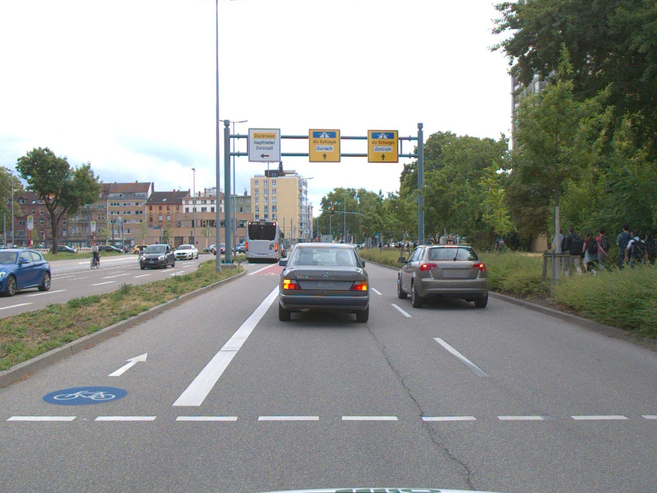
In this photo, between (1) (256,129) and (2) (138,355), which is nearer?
(2) (138,355)

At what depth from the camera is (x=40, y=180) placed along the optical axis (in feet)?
228

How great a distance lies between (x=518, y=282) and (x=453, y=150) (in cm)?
5080

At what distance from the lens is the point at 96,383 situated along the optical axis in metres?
6.98

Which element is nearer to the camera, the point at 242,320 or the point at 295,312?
the point at 295,312

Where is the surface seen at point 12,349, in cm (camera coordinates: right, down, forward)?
(-390, 121, 834)

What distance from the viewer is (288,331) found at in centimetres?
1099

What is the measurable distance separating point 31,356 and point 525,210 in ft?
148

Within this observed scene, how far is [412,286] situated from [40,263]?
13.4 metres

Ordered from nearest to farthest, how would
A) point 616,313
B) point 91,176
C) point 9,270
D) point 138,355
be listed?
point 138,355
point 616,313
point 9,270
point 91,176

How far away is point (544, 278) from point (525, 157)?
2.92 metres

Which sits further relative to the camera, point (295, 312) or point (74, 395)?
point (295, 312)

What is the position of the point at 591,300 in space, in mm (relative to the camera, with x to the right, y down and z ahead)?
(4698, 924, 11669)

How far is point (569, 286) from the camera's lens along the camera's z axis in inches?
530

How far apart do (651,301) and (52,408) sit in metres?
8.42

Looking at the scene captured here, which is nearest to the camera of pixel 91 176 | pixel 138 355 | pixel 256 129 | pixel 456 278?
pixel 138 355

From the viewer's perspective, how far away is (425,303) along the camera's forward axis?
15.0 m

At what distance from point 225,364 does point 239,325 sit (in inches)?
144

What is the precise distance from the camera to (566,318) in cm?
1311

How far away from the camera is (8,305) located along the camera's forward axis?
17008 millimetres

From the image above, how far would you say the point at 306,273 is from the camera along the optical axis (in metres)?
11.2

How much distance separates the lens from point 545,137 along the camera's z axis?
50.7 ft

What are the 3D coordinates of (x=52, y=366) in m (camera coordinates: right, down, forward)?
(-3.18, 1.32, 7.77)
